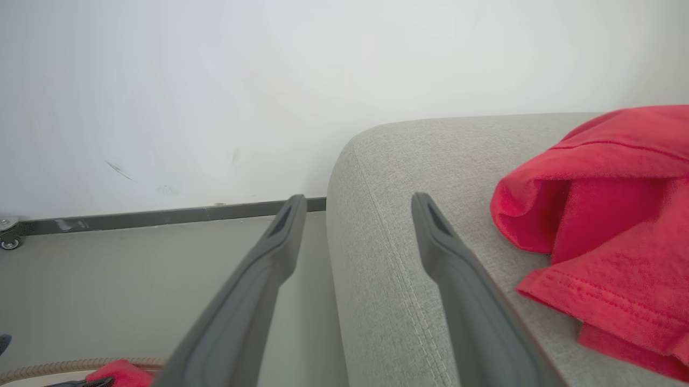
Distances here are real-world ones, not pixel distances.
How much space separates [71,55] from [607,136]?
79.9 centimetres

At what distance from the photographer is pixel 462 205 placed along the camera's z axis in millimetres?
270

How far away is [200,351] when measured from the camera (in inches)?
2.32

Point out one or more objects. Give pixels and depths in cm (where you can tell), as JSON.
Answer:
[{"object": "dark baseboard", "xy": [162, 217], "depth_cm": 76.3}, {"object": "small caster", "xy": [8, 237]}, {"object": "white wall", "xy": [215, 80], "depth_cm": 55.8}]

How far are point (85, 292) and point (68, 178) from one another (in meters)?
0.29

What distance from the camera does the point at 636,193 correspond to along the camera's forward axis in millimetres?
145

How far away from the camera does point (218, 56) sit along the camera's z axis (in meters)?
0.53

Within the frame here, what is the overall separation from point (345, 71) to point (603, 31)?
61.3 cm

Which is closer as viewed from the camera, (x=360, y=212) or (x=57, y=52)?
(x=360, y=212)

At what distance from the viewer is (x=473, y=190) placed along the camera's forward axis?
0.930 feet

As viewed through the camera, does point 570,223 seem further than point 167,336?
No

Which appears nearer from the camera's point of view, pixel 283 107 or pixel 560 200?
pixel 560 200

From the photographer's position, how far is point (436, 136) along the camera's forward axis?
15.17 inches

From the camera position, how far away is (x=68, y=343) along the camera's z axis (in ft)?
1.70

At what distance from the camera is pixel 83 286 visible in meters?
0.61

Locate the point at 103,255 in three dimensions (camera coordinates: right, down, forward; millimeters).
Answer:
(-631, 112, 683)

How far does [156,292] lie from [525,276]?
719 millimetres

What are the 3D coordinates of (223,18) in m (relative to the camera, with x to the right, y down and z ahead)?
(-0.225, -0.360, 0.488)
